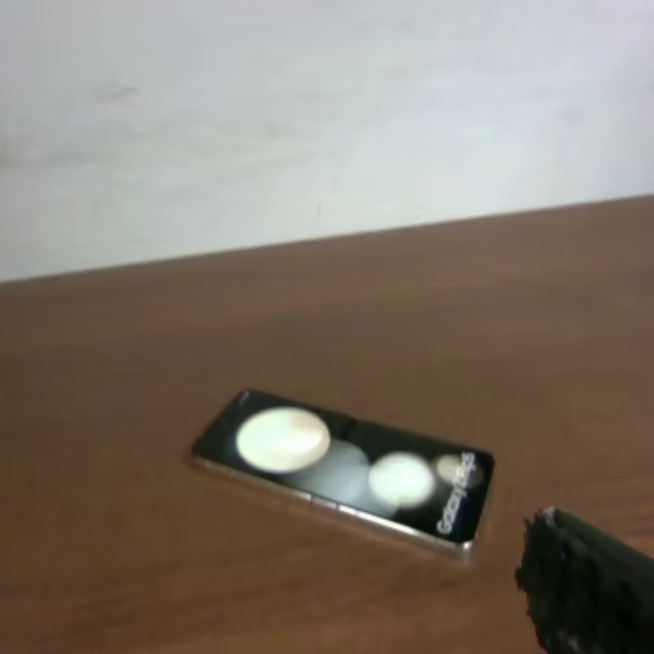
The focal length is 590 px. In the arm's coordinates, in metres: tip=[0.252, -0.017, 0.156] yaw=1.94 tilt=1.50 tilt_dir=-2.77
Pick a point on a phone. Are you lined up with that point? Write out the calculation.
Phone: pixel (336, 471)
Spot straight below the gripper: below the picture
Gap right in the picture ≈ 0.026 m
Gap up in the picture ≈ 0.181 m
Picture right, in the arm's axes = (cos(yaw), sin(yaw)) = (cos(1.94), sin(1.94)) = (-0.361, 0.933)
Picture up, in the arm's axes = (-sin(yaw), cos(yaw)) = (-0.933, -0.361)
Move = gap right · picture right + gap up · picture up = 0.026 · (-0.361, 0.933) + 0.181 · (-0.933, -0.361) = (-0.178, -0.041) m
Goal = tip + move = (0.252, -0.017) + (-0.178, -0.041) = (0.074, -0.058) m
Distance to move = √((-0.178)² + (-0.041)²) = 0.183 m
Lined up (within 0.02 m)? 0.183 ≥ 0.02, so no
